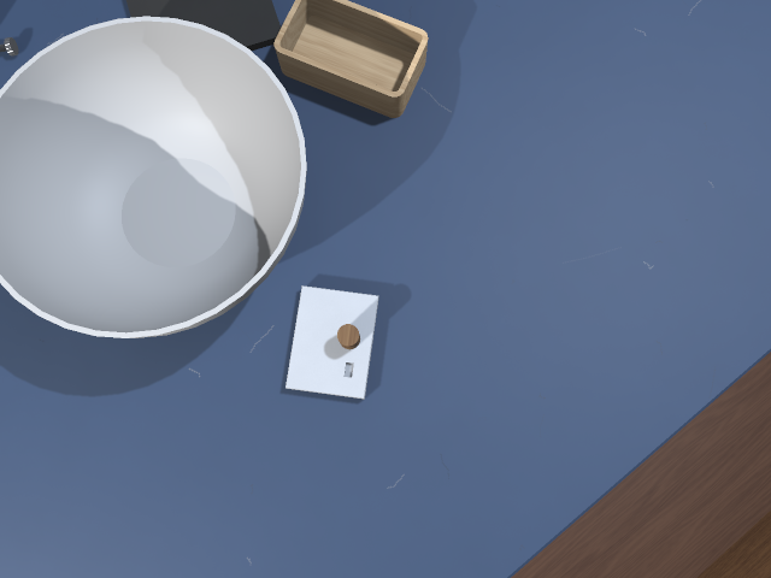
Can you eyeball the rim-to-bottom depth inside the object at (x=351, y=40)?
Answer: Approx. 2.7 cm.
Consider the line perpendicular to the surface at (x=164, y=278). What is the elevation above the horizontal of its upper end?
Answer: Approx. 72 deg.
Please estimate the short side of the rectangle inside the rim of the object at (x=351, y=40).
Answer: Approx. 4.5 cm.
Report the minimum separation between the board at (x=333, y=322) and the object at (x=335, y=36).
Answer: Approx. 12.6 cm.
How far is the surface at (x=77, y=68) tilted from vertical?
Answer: Approx. 17 deg.
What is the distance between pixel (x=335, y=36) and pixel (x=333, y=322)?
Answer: Approx. 20.3 cm.
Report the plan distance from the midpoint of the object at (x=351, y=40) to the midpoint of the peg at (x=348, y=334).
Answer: Approx. 19.4 cm.
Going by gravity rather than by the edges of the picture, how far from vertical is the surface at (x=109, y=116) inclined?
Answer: Approx. 38 deg.
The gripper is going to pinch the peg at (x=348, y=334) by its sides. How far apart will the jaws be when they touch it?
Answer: Approx. 1.3 cm.
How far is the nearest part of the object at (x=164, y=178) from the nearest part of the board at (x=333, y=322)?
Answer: Approx. 3.0 cm.
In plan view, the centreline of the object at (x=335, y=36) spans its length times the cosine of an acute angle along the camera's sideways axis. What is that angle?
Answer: Approx. 23 deg.
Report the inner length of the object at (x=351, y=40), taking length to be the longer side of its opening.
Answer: Approx. 8.5 cm.
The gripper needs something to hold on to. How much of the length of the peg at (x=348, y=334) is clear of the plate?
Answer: Approx. 1.9 cm.
